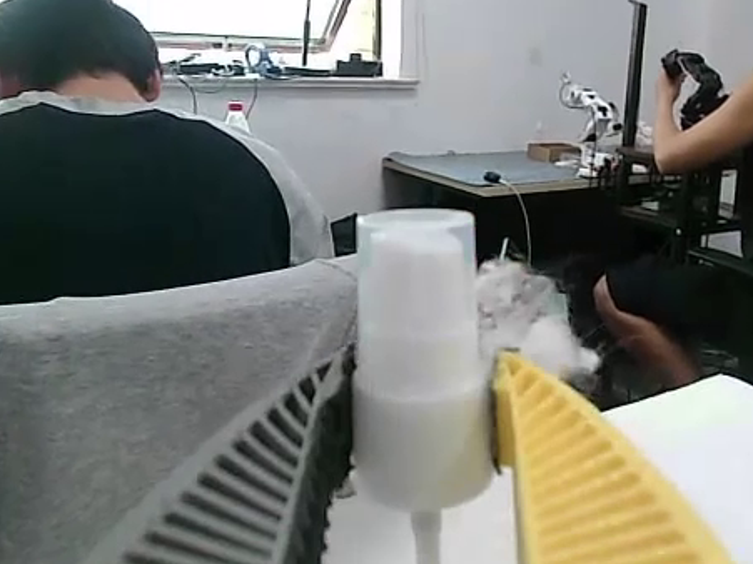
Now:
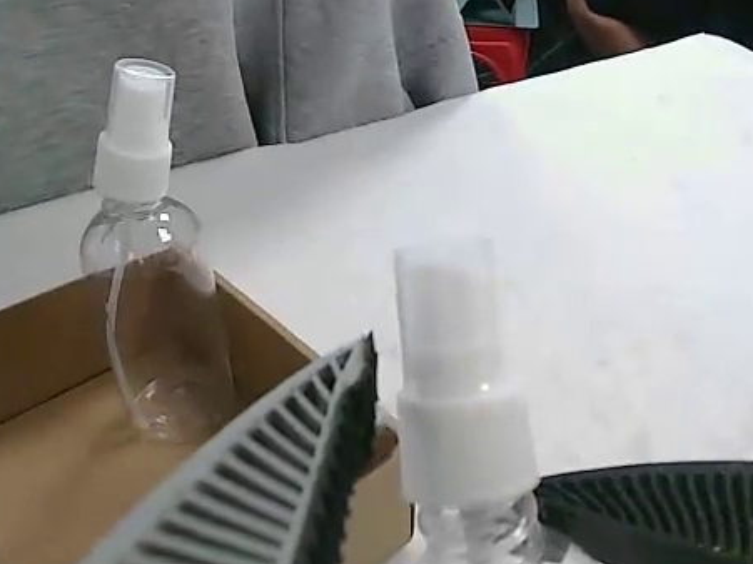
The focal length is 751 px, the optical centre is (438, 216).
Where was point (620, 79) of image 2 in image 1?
[642, 431]
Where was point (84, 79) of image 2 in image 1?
[176, 463]
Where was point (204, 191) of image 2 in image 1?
hidden
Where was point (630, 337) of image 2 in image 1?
out of view
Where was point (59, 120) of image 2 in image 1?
[149, 500]
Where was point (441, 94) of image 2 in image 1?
hidden
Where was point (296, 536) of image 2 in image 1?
on the gripper
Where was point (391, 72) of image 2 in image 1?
hidden
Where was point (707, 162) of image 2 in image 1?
[727, 535]
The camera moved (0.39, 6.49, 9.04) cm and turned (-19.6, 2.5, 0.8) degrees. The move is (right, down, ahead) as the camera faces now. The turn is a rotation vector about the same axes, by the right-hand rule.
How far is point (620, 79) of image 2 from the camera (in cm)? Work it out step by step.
Match in image 1: (642, 431)
Lens distortion: small
With the camera's turn undone = (642, 431) rotated by (19.6, -2.5, -0.8) degrees = (601, 165)
Disparity in y = 165 - 79 = 86 px
Pixels from centre = 165 - 216 = -51 px
Depth = (focal length * move down - pixels from centre * move ahead) / disparity = (751 * 6.49 - (-51) * 9.04) / 86 = (4873.99 - (-461.04)) / 86 = 5335.03 / 86 = 62.0 cm
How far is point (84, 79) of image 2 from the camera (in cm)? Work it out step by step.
Match in image 1: (176, 463)
Lens distortion: small
With the camera's turn undone = (176, 463) rotated by (19.6, -2.5, -0.8) degrees = (155, 203)
Disparity in y = 203 - 79 = 124 px
Pixels from centre = 203 - 216 = -13 px
Depth = (focal length * move down - pixels from centre * move ahead) / disparity = (751 * 6.49 - (-13) * 9.04) / 124 = (4873.99 - (-117.52)) / 124 = 4991.51 / 124 = 40.3 cm
